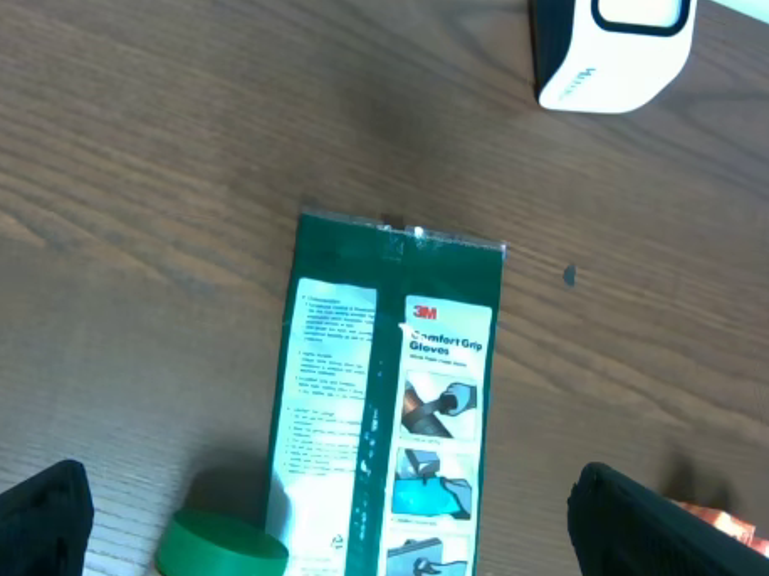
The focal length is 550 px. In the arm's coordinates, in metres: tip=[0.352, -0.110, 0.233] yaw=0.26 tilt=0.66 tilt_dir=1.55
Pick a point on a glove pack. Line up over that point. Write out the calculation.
Glove pack: at (392, 415)
Spot straight below the gripper: (238, 422)
Gap right in the image ≈ 0.092 m
Gap up in the image ≈ 0.005 m
Image right, in the arm's axes = (cos(yaw), sin(yaw)) = (cos(0.26), sin(0.26)) = (0.966, 0.257)
Image up, in the arm's axes = (-sin(yaw), cos(yaw)) = (-0.257, 0.966)
Move = gap right × image right + gap up × image up = 0.092 × (0.966, 0.257) + 0.005 × (-0.257, 0.966) = (0.088, 0.028) m
Goal = tip + move = (0.352, -0.110) + (0.088, 0.028) = (0.440, -0.082) m
Length of the move = √(0.088² + 0.028²) = 0.092 m
Lined up before the move (within 0.02 m)? 0.092 ≥ 0.02, so no
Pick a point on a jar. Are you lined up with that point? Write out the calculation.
Jar: at (219, 560)
Spot straight below the gripper: (238, 422)
Gap right in the image ≈ -0.011 m
Gap up in the image ≈ -0.060 m
Image right, in the arm's axes = (cos(yaw), sin(yaw)) = (cos(0.26), sin(0.26)) = (0.966, 0.257)
Image up, in the arm's axes = (-sin(yaw), cos(yaw)) = (-0.257, 0.966)
Move = gap right × image right + gap up × image up = -0.011 × (0.966, 0.257) + (-0.060) × (-0.257, 0.966) = (0.005, -0.061) m
Goal = tip + move = (0.352, -0.110) + (0.005, -0.061) = (0.357, -0.171) m
Length of the move = √(0.005² + (-0.061)²) = 0.061 m
Lined up (within 0.02 m)? 0.061 ≥ 0.02, so no
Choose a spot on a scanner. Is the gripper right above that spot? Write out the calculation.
Scanner: at (610, 46)
Spot straight below the gripper: (238, 422)
Gap right in the image ≈ 0.222 m
Gap up in the image ≈ 0.239 m
Image right, in the arm's axes = (cos(yaw), sin(yaw)) = (cos(0.26), sin(0.26)) = (0.966, 0.257)
Image up, in the arm's axes = (-sin(yaw), cos(yaw)) = (-0.257, 0.966)
Move = gap right × image right + gap up × image up = 0.222 × (0.966, 0.257) + 0.239 × (-0.257, 0.966) = (0.153, 0.288) m
Goal = tip + move = (0.352, -0.110) + (0.153, 0.288) = (0.505, 0.178) m
Length of the move = √(0.153² + 0.288²) = 0.326 m
Lined up (within 0.02 m)? 0.326 ≥ 0.02, so no
